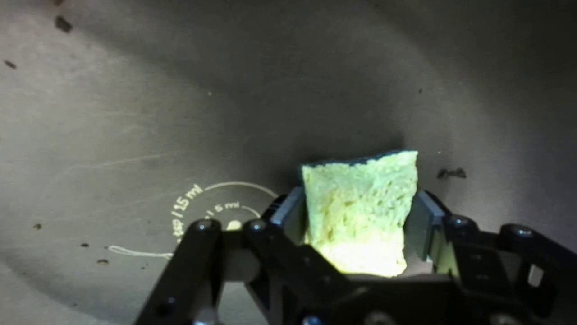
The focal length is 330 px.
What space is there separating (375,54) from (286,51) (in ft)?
0.11

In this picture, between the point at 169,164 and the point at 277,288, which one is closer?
the point at 277,288

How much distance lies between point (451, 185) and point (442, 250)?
0.230 ft

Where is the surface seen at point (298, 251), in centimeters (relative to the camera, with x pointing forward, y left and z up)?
(9.8, -0.3, -2.6)

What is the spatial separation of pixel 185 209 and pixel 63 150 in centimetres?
5.6

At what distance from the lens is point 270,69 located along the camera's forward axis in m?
0.12

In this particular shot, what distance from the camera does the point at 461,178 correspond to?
171mm

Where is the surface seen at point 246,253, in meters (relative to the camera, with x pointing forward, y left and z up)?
(0.113, 0.014, -0.031)

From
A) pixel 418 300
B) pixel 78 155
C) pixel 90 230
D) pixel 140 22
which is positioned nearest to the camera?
pixel 418 300

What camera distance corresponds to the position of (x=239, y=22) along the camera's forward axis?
112 mm

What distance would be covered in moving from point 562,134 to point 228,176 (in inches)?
6.42

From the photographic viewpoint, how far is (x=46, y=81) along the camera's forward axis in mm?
115

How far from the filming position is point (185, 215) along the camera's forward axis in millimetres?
162

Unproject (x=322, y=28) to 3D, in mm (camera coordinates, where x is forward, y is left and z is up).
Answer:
(117, -12, 48)

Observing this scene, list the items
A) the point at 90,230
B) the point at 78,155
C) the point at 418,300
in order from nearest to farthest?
the point at 418,300 → the point at 78,155 → the point at 90,230

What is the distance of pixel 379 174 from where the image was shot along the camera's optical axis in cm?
14.5

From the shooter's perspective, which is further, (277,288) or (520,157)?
(520,157)

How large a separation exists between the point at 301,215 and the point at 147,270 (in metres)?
0.10

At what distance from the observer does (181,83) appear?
12.2 cm

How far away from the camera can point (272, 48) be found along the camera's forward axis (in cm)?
11.9

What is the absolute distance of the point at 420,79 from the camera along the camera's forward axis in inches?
5.31

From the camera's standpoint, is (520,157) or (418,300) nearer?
(418,300)
